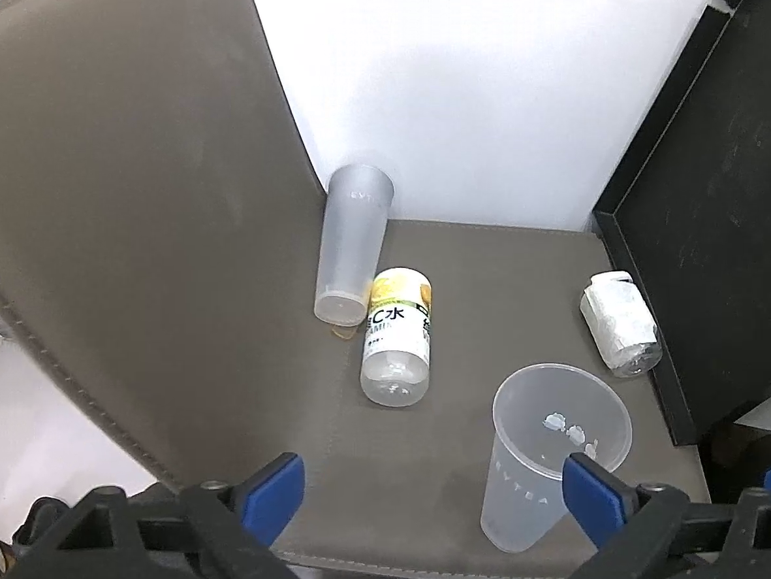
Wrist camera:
Q: Which is farther away in this picture, the white-wrapped bottle at pixel [620, 324] or the grey chair seat?
A: My answer is the grey chair seat.
Q: In this picture, how far from the camera is the black tray?
A: Close to 37.9 centimeters.
Q: How far into the scene is the yellow-labelled bottle at pixel [398, 337], counting from the camera?
A: Roughly 43.9 centimeters.
Q: Taking depth into account, what's the distance between the yellow-labelled bottle at pixel [398, 337] and the white-wrapped bottle at pixel [620, 324]?
A: They're about 22.7 centimeters apart.
Q: What's your best estimate of how long the white-wrapped bottle at pixel [620, 324] is?
A: 11.9 centimeters or so.
